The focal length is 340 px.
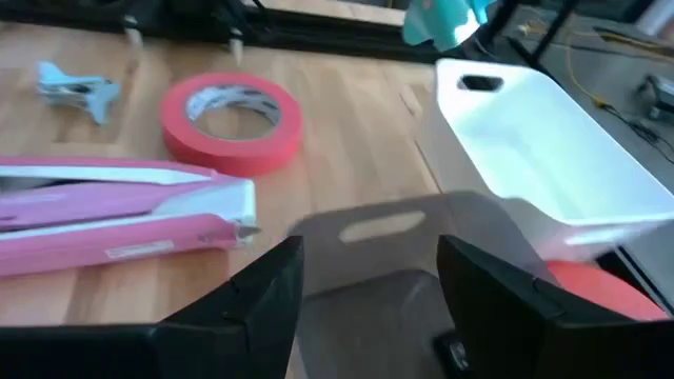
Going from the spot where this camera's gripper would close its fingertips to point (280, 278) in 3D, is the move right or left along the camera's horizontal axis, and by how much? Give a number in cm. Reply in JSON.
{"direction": "left", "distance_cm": 2.5}

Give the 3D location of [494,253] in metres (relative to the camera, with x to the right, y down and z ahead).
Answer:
(0.095, 0.040, 0.213)

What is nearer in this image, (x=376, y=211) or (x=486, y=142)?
(x=376, y=211)

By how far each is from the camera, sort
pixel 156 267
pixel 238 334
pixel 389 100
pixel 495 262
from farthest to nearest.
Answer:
pixel 389 100 > pixel 156 267 > pixel 495 262 > pixel 238 334

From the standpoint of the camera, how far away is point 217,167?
270 millimetres

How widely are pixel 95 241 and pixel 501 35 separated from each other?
3.67 meters

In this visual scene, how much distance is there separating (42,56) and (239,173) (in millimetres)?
244

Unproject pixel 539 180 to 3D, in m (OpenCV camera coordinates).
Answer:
(0.208, -0.010, 0.361)

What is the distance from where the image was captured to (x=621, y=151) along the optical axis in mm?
288

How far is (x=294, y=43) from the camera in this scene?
0.44m

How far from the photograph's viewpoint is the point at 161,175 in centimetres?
22.8

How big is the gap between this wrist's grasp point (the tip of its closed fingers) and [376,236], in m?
0.10

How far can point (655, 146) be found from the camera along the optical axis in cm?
237.2

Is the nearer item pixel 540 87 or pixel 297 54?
pixel 540 87

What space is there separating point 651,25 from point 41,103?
5.50 meters

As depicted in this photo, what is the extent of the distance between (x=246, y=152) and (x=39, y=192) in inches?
5.18

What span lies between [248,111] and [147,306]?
0.21 meters

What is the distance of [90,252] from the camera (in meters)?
0.20

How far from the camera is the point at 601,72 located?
3.11 m

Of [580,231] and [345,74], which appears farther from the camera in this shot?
[345,74]

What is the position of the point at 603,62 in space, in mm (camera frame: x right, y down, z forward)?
(2535, -1243, 3286)

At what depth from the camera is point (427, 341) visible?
22.6cm

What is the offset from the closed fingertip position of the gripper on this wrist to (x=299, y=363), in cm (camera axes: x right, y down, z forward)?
(-3.7, 8.6, 9.4)

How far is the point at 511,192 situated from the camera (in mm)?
344

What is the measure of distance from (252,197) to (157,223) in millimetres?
59

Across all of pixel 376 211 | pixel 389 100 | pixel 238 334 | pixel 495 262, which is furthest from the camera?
pixel 389 100

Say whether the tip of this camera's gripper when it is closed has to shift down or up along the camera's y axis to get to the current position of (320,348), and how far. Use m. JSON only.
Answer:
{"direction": "down", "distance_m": 0.080}
